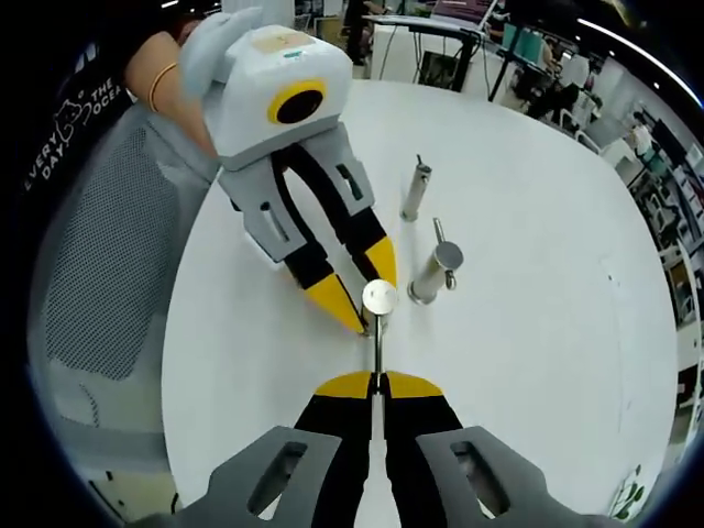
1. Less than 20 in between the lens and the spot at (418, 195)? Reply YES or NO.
YES
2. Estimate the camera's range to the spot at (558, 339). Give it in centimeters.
roughly 17.6 cm
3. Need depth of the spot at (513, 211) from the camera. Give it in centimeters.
roughly 24.4 cm
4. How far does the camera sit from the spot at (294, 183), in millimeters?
roughly 238 mm
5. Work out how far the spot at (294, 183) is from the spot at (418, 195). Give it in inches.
roughly 5.4 in
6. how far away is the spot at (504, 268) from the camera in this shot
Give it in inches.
roughly 8.2 in
